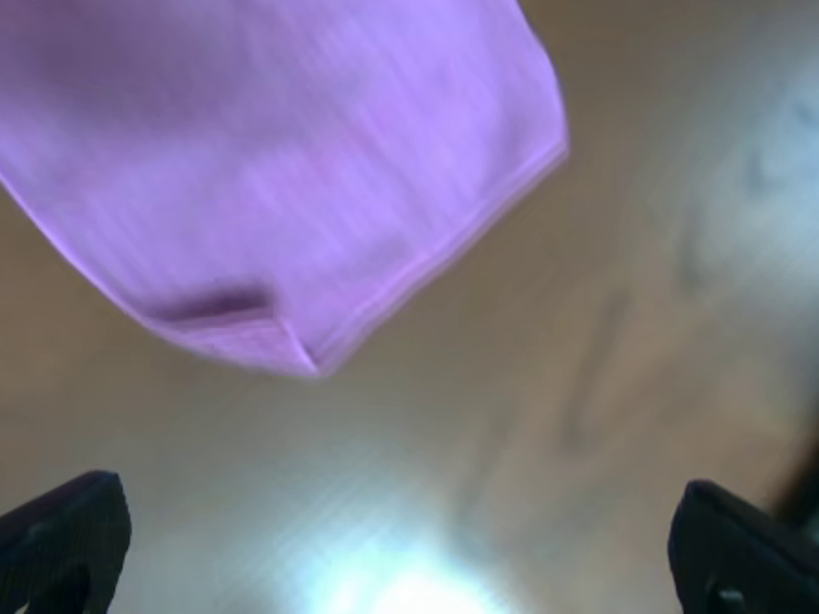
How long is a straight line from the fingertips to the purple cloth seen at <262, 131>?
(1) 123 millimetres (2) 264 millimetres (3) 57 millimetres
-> (2) 264 millimetres
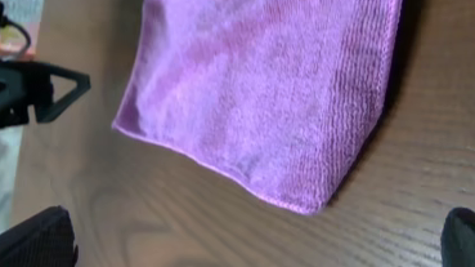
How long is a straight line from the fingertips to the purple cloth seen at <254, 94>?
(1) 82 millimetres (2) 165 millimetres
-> (2) 165 millimetres
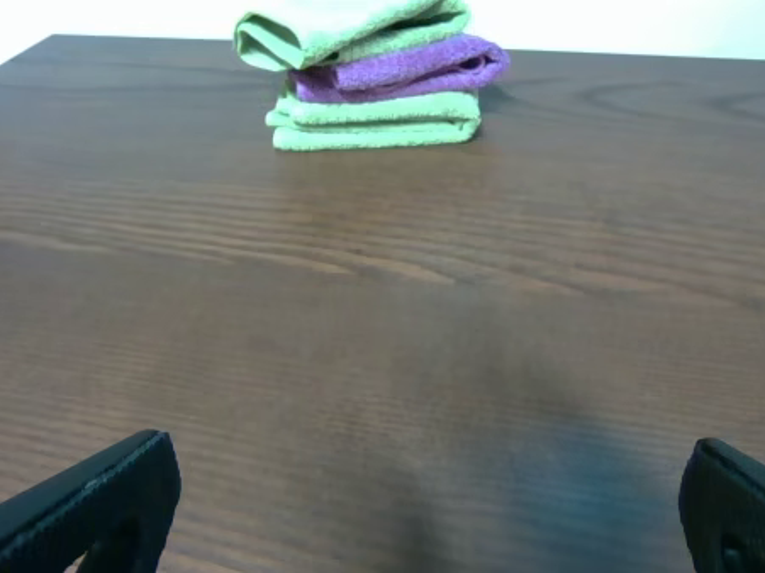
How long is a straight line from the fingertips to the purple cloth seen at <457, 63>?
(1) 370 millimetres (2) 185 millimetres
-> (1) 370 millimetres
